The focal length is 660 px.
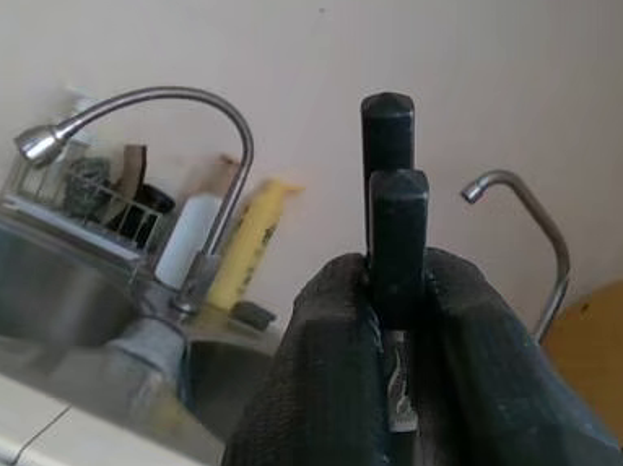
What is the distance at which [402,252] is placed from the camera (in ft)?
0.27

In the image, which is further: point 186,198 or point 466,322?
point 186,198

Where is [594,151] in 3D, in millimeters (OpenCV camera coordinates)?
(400, -116, 914)

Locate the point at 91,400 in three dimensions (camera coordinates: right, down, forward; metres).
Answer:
(-0.151, 0.115, 0.457)

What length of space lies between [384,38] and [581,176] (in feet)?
1.11

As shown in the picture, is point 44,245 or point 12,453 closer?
point 12,453

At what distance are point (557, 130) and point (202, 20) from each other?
0.52 meters

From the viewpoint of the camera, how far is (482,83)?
906 mm

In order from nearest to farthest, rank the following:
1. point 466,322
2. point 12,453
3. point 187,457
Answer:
1. point 466,322
2. point 12,453
3. point 187,457

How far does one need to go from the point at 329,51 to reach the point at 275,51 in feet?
0.24

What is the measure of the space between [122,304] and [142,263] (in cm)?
10.0

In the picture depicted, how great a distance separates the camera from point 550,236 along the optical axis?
2.620 ft

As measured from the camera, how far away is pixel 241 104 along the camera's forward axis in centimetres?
90.8

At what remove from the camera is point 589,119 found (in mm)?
912

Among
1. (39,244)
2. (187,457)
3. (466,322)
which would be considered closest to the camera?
(466,322)

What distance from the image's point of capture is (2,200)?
86.5cm

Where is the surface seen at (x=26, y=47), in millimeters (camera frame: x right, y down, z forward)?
(-387, -253, 903)

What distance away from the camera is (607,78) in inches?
35.97

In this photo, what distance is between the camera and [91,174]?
852 mm

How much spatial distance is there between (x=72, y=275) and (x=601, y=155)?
2.393 ft

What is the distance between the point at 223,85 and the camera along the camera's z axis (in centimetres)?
90.7

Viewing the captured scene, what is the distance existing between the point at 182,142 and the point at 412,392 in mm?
859

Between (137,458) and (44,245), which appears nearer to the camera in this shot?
(137,458)
